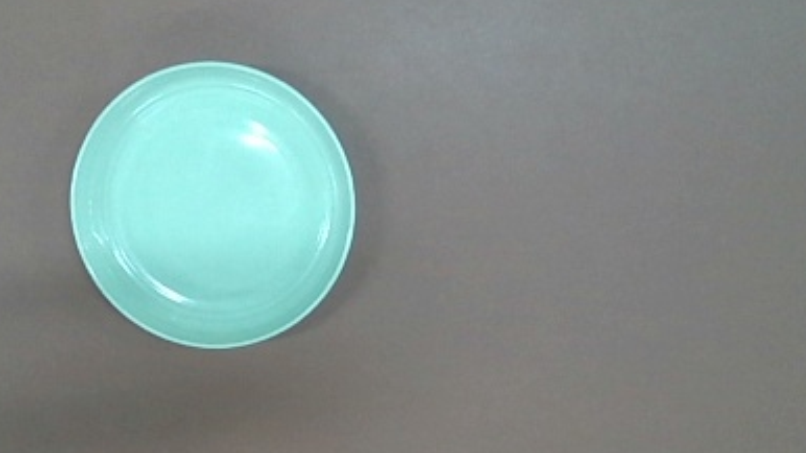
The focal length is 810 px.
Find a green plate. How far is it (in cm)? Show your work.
Position in the image: (211, 182)
Edges: (212, 63), (212, 347)
Size in the image = 347 - 63 = 284 px
True size ~ 19.8 cm
Distance = focal length * true size / size in the image = 810 * 19.8 / 284 = 56.5 cm
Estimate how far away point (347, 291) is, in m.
0.595
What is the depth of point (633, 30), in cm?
54.8
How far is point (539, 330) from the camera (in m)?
0.596
